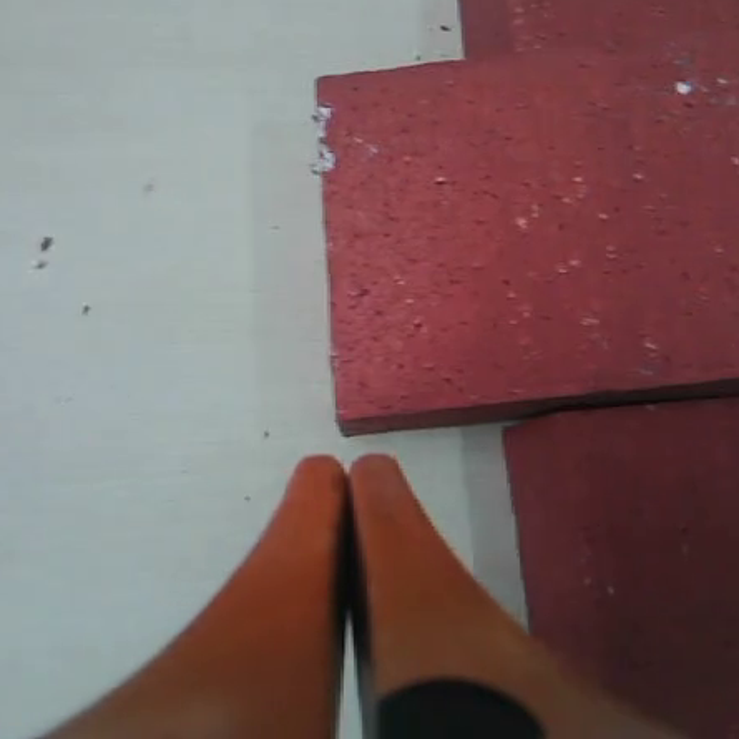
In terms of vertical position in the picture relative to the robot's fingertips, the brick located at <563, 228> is further up.
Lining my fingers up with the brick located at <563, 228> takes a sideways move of 7.6 cm to the right.
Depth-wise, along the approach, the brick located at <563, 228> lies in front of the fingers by 17.1 cm.
